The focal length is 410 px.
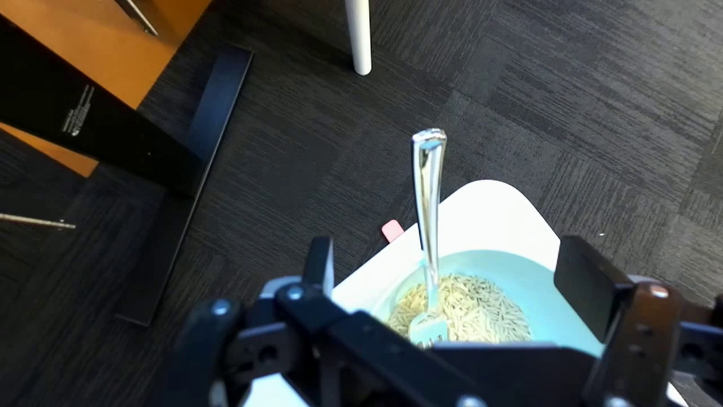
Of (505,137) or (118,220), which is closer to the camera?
(118,220)

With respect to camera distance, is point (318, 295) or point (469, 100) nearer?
point (318, 295)

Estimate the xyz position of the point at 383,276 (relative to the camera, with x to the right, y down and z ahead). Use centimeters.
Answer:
(1.3, 5.0, 28.6)

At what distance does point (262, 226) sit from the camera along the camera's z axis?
0.952 metres

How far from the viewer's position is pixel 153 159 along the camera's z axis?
0.665 metres

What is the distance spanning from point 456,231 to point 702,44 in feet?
4.087

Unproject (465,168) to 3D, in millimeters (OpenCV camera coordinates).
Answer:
(245, -89, 1015)

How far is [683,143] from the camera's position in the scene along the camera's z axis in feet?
3.506

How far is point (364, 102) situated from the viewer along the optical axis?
3.342 ft

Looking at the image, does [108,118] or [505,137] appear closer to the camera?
[108,118]

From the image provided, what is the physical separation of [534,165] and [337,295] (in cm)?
88.0

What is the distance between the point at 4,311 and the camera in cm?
89.6

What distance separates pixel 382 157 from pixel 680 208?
763mm

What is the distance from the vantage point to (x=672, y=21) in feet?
3.671

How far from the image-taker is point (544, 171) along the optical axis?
1029 millimetres

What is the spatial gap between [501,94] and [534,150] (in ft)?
0.543

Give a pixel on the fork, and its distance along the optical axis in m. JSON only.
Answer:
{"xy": [428, 198], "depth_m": 0.199}

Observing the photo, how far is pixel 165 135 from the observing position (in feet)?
2.221
